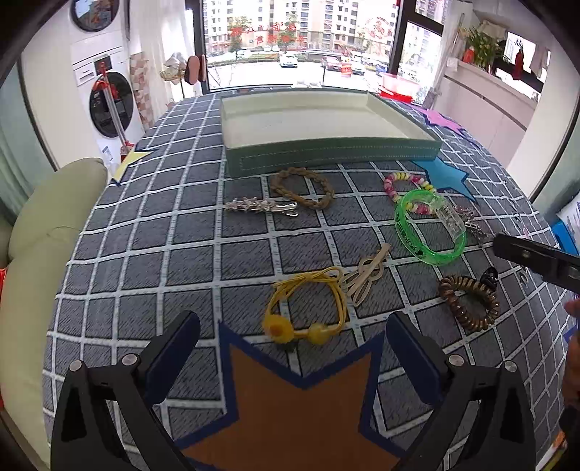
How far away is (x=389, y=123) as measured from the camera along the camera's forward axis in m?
0.331

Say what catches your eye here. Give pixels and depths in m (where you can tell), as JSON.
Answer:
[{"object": "shallow green rectangular tray", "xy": [326, 159], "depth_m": 0.232}, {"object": "translucent green plastic bangle", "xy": [430, 226]}, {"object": "grey checked tablecloth", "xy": [145, 232], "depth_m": 0.176}]

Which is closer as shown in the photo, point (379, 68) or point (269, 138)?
point (269, 138)

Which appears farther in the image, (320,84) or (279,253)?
(320,84)

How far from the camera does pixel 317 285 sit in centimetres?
15.3

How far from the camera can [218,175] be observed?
0.732 ft

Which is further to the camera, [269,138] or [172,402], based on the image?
[269,138]

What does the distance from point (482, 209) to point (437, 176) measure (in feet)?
0.260

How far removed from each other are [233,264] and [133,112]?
1901mm

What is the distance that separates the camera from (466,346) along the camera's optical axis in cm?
12.2

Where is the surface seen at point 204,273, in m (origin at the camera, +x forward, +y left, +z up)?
(0.155, 0.064, -0.019)

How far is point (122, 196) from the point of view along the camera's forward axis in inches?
8.13

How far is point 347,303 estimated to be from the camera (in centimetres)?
14.5

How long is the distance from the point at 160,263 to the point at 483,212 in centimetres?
36.8

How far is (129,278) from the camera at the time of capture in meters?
0.148

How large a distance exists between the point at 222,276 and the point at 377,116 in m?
0.393

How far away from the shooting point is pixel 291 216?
190mm

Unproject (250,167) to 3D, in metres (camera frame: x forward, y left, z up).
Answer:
(0.215, 0.043, 0.082)
